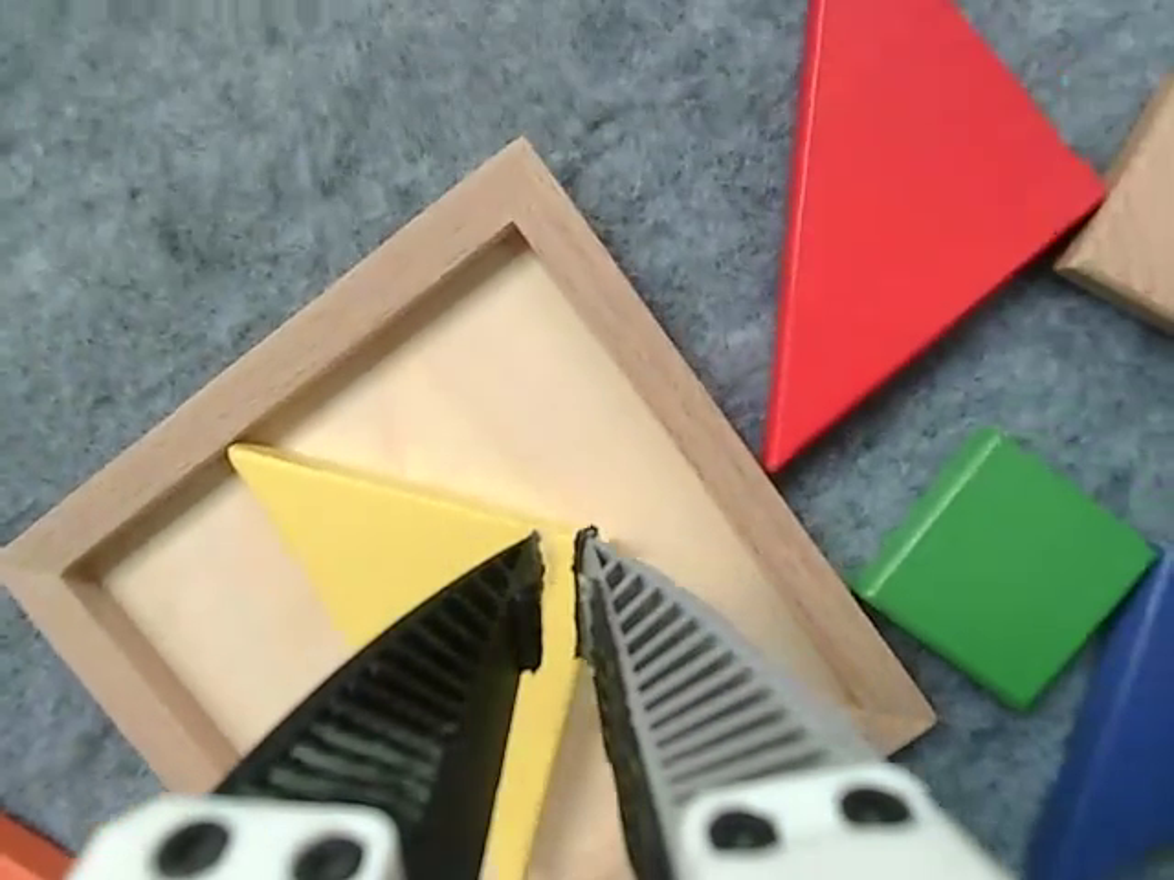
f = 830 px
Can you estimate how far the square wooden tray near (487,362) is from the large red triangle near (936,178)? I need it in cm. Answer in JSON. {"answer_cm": 7.9}
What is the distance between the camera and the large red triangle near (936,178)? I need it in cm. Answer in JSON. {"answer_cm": 13.1}
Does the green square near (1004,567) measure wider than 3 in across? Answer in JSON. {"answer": false}
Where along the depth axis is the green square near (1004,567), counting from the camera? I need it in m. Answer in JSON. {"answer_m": 0.138}
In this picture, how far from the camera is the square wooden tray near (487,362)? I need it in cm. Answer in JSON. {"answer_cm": 14.6}
